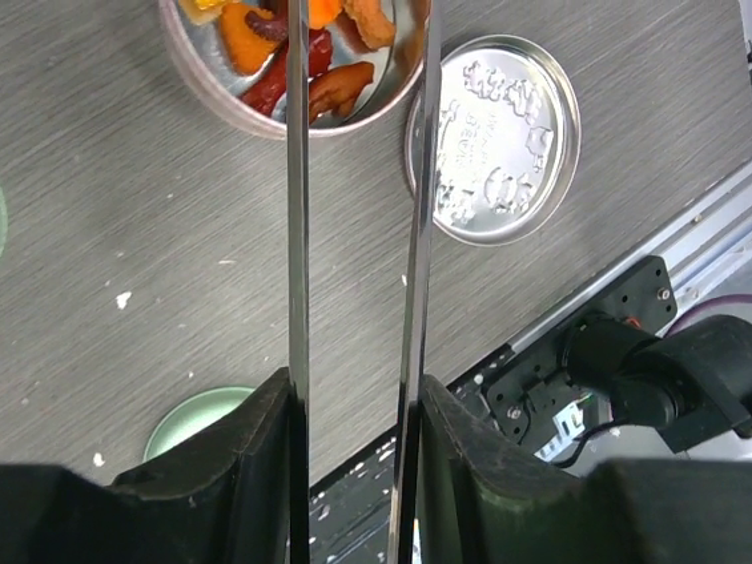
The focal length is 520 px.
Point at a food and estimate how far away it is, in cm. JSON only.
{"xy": [333, 87], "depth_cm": 29.4}
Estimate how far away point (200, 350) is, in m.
0.336
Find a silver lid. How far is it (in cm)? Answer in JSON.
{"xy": [493, 140], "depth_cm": 36.6}
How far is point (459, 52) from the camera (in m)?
0.340
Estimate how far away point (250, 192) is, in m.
0.320
